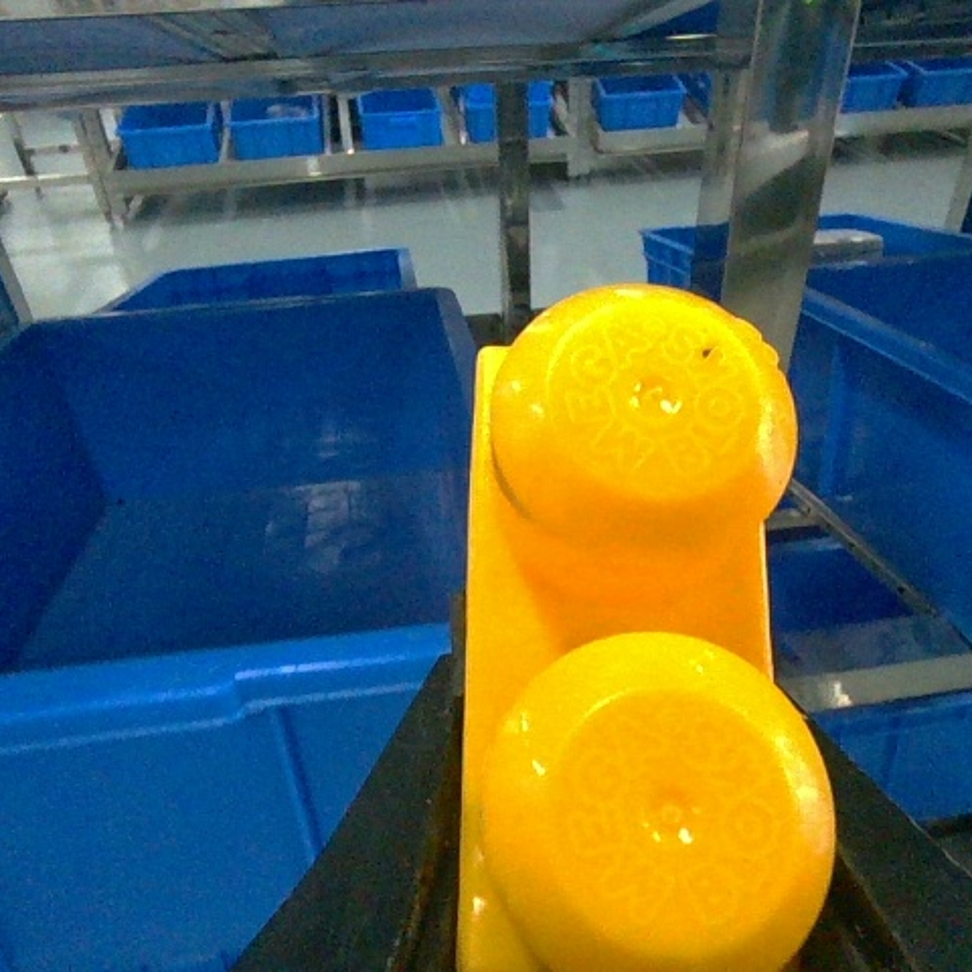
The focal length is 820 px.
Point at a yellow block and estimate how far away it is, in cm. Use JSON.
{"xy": [646, 829], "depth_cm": 6.1}
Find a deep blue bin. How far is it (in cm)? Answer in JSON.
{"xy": [970, 389], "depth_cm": 45.5}
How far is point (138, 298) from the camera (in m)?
0.947
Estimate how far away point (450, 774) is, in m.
0.072
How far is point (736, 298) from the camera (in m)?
0.342
